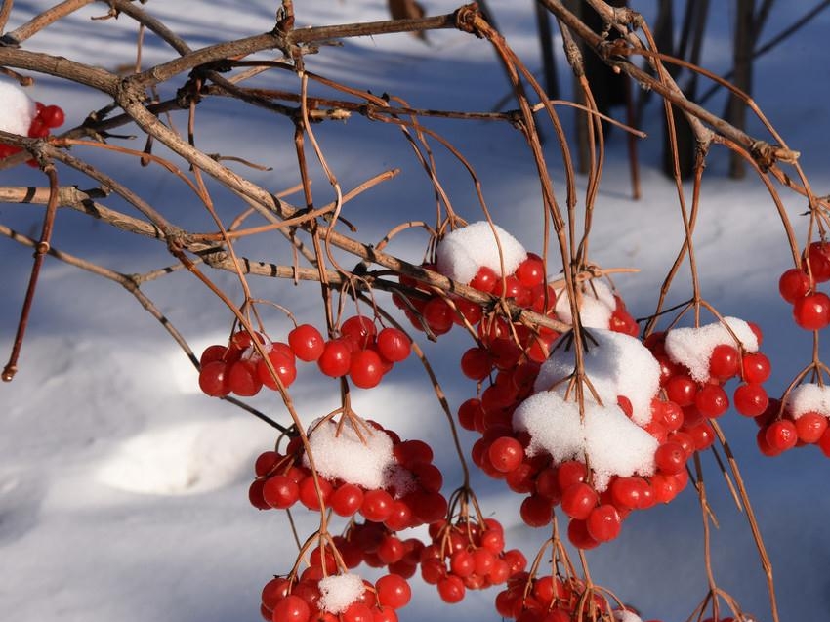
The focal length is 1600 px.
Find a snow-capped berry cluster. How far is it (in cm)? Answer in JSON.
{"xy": [590, 436], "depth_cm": 38.9}
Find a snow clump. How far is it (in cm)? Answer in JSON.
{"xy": [586, 436], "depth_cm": 38.9}
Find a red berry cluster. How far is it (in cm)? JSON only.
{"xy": [303, 347], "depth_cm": 42.2}
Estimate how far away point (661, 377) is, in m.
0.424
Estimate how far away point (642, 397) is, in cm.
41.1
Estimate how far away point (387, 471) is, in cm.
44.5
